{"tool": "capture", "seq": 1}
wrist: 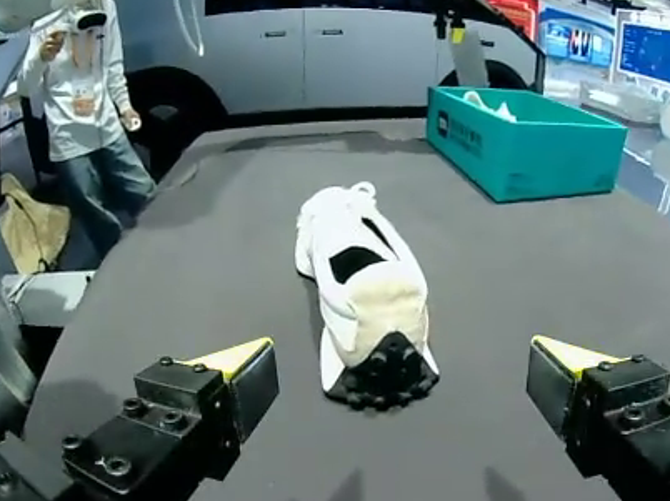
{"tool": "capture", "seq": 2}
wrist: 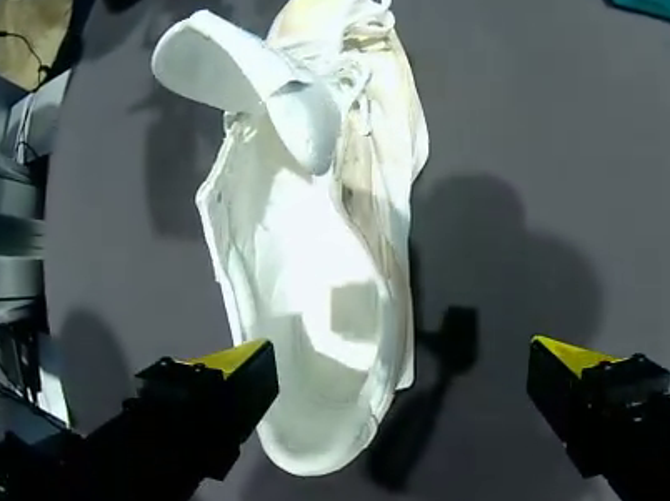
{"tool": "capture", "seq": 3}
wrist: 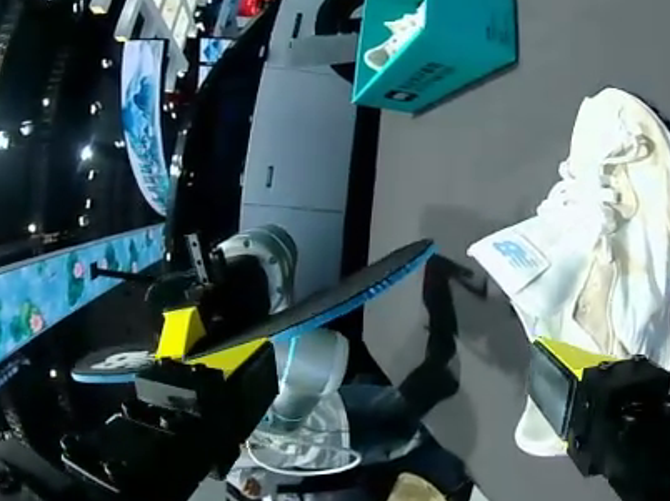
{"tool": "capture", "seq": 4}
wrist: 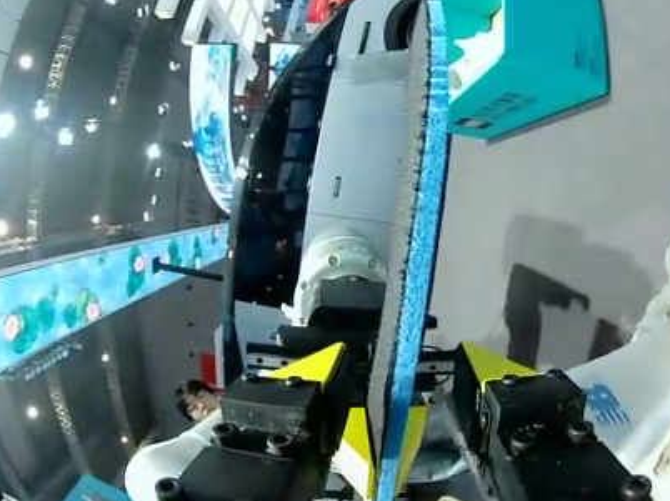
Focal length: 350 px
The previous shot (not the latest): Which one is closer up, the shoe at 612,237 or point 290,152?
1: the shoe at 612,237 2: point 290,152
1
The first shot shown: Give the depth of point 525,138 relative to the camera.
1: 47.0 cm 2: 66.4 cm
1
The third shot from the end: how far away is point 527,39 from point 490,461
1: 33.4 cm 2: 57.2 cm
1
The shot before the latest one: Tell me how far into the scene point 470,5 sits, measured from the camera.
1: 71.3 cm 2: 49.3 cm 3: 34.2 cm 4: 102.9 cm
3
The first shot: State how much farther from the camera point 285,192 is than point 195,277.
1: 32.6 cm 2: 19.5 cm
2
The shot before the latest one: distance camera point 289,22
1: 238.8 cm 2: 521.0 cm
1
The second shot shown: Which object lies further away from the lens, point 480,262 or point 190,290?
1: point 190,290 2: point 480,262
1
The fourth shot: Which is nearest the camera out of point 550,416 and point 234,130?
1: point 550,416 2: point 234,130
1
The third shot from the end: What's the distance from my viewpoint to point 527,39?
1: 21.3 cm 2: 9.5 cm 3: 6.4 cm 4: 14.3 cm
1
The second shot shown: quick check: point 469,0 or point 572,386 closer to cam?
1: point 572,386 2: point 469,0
1
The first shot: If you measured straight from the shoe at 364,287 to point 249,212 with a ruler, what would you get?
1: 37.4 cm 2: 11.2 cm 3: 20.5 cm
1
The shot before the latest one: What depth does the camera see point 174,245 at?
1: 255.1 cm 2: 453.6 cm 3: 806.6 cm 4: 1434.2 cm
1
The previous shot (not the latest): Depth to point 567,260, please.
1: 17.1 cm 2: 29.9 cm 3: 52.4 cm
1
